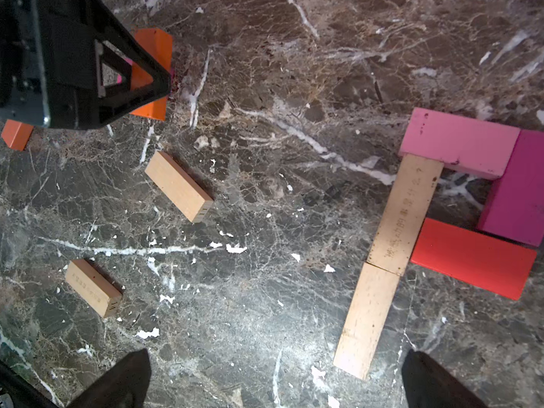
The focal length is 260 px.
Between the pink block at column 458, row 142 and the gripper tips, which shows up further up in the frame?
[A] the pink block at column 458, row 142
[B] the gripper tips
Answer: [A] the pink block at column 458, row 142
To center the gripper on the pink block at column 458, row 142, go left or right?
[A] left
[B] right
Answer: [B] right
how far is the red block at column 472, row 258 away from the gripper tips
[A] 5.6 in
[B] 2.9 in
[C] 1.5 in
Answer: [A] 5.6 in
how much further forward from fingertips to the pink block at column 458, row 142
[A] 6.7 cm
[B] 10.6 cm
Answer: [B] 10.6 cm
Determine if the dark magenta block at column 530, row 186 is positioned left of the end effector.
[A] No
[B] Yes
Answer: [A] No
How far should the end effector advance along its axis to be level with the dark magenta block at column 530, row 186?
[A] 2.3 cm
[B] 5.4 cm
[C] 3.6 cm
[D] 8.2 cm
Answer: [D] 8.2 cm
